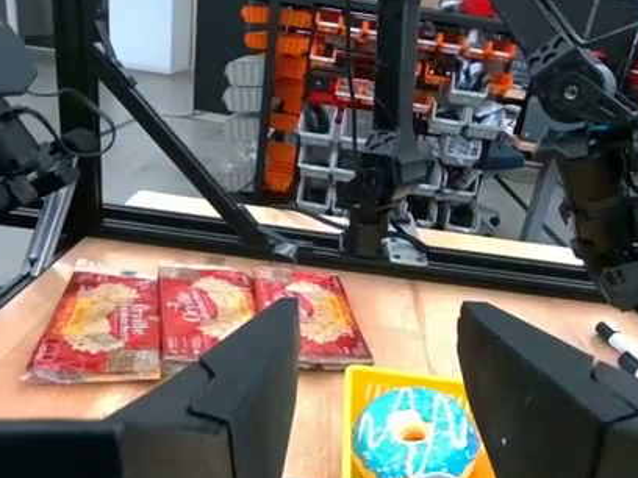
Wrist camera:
**To close the sideways distance to the blue-iced donut, should the arm shift left or right as seen by the wrist camera?
Options: right | left**
right

**Holding the blue-iced donut still, which way must the gripper be shifted, left or right as the camera sees it, to end up at the blue-iced donut?
Options: left | right**
right

